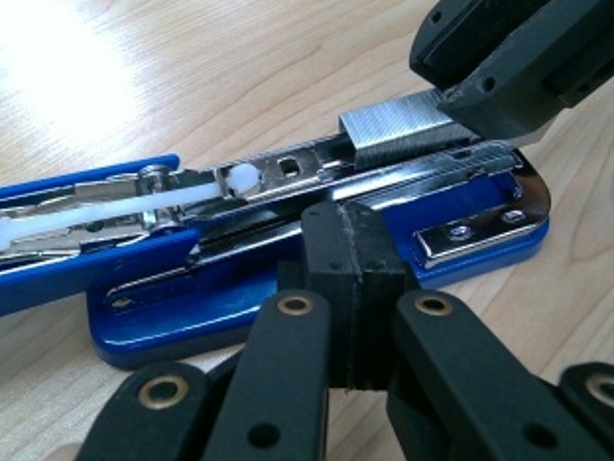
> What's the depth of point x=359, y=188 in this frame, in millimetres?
105
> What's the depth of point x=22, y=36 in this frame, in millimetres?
181
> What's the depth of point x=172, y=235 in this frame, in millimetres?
90
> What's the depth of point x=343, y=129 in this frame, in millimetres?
108
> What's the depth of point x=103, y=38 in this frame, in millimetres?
183
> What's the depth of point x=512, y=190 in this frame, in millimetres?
125
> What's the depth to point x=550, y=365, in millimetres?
112
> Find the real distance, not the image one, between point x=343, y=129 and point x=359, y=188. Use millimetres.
16
